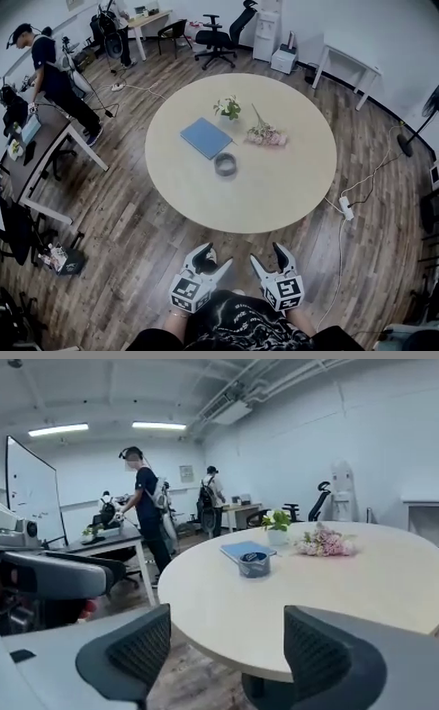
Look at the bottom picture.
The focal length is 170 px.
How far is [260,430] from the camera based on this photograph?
343.9 cm

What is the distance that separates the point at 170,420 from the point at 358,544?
15.522ft

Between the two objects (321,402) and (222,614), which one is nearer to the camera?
(222,614)

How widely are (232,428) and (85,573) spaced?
4984 millimetres

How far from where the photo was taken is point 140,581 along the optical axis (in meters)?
2.372

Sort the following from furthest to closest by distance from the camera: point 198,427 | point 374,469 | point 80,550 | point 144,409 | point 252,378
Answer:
point 198,427 > point 144,409 > point 252,378 > point 374,469 > point 80,550

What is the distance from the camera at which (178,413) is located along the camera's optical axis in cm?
372.8

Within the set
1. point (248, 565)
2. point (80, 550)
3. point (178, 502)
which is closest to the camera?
point (248, 565)

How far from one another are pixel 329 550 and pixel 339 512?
236.3cm

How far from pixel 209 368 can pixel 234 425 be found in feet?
6.315

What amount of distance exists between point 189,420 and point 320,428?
3248 mm

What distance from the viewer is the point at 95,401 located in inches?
102.22

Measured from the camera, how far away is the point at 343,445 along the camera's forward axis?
2168 mm

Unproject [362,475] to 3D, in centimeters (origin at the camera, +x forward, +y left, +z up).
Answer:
(204.5, -220.0, 87.3)

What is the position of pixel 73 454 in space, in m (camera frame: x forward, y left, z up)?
(3.446, 3.913, 2.051)

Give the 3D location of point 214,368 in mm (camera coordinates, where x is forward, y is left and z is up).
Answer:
(2433, 108, 3185)

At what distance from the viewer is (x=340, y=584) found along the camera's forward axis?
336 millimetres

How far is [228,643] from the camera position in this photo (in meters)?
0.252

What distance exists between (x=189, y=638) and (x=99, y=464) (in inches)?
205.67

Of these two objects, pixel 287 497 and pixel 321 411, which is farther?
pixel 287 497

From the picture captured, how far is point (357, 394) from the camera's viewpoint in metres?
1.678

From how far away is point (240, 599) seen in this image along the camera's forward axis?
372 mm

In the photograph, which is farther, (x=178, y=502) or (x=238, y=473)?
(x=178, y=502)
